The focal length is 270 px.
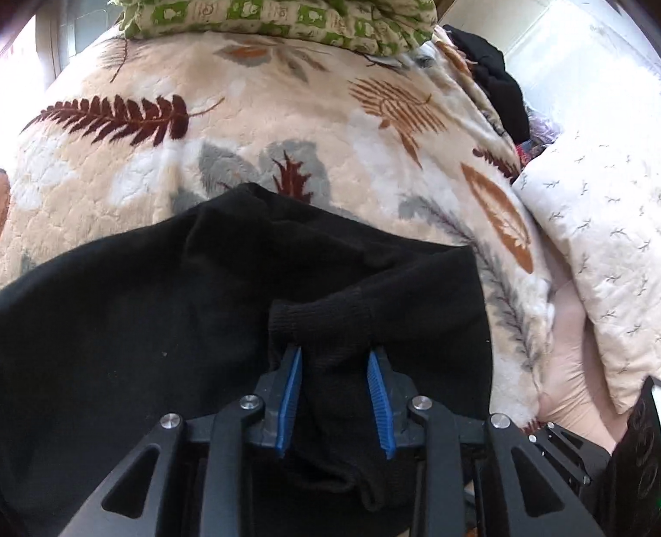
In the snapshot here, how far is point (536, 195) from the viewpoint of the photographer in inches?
11.33

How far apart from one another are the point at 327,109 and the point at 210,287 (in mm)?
194

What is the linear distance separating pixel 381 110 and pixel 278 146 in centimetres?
14.5

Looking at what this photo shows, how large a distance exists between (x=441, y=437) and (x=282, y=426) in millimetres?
45

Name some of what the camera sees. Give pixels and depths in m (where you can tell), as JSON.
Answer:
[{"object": "leaf-print blanket", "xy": [249, 137], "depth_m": 0.171}, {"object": "green-patterned folded quilt", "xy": [271, 11]}, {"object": "ribbed cuff", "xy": [323, 319], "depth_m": 0.111}, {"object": "dark garment", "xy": [501, 85], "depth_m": 0.321}, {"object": "white printed duvet", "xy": [604, 245]}]

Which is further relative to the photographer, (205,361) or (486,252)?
(486,252)

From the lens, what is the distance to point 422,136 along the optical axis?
0.26 m

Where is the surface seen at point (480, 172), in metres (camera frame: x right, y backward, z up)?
(0.198, -0.296, 0.129)

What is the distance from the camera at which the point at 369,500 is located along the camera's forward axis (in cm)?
9.5

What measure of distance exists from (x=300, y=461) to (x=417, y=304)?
96 mm

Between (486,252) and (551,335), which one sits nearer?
(486,252)

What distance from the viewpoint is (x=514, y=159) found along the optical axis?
1.101ft

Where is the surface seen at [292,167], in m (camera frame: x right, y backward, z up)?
(-0.026, -0.175, 0.071)

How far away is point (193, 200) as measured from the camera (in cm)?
13.7

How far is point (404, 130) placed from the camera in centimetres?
24.8

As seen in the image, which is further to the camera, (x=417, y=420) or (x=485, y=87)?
(x=485, y=87)

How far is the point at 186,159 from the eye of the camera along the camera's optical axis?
0.14 metres

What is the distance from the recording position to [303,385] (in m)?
0.11
